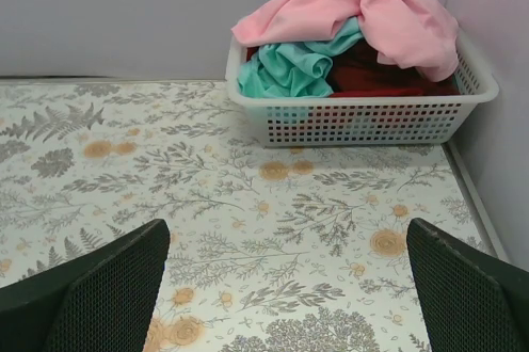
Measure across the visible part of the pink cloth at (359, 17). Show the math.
True size ≈ 26.1 cm
Edges: (271, 1), (456, 35)
Size in the image = √((456 − 271)² + (35 − 1)²) = 188 px
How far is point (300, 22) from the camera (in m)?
0.515
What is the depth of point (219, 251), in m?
0.476
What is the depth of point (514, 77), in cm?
50.2
